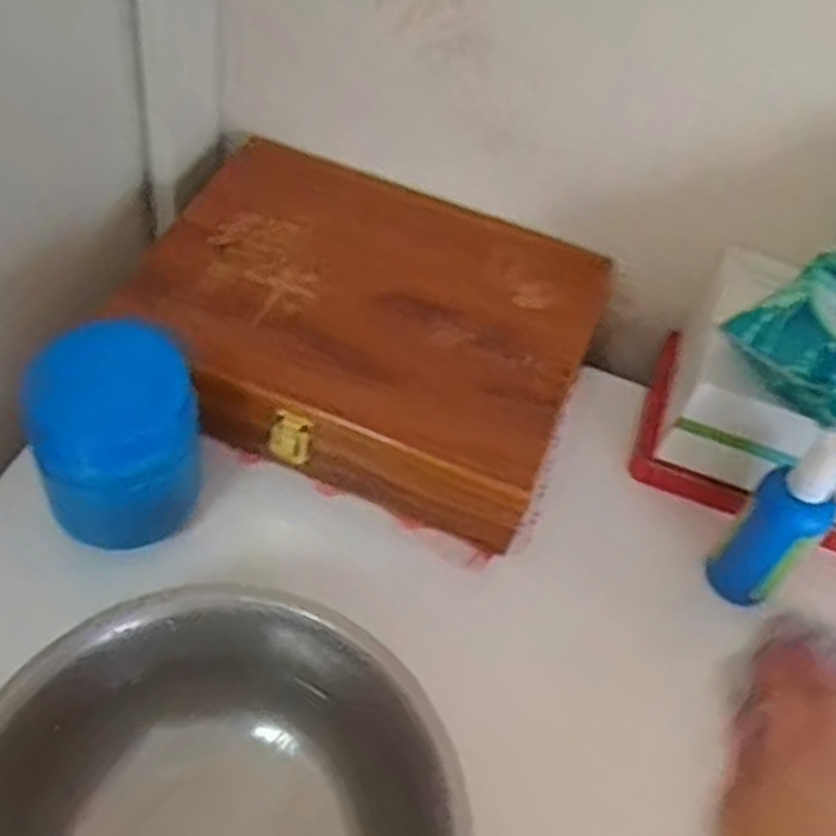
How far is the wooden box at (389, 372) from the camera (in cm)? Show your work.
Edges: (108, 303), (542, 471)
Real size: about 30.0 cm
Apparent size = sqrt((542 - 108)^2 + (471 - 303)^2) = 465 px
Focal length: about 890 px
Depth = focal length * real size / apparent size = 890 * 30.0 / 465 = 57.4 cm
